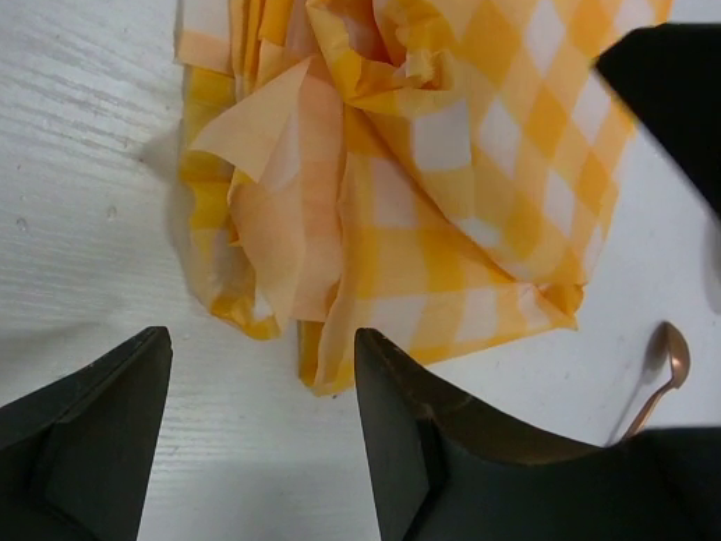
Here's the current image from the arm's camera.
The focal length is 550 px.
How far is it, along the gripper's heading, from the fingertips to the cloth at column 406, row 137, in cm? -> Estimated 6.3 cm.
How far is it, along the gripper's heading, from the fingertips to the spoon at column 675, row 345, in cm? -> Estimated 13.6 cm.
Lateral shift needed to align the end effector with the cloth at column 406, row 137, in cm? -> 4.3 cm right or so.
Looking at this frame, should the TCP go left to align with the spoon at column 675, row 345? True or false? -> False
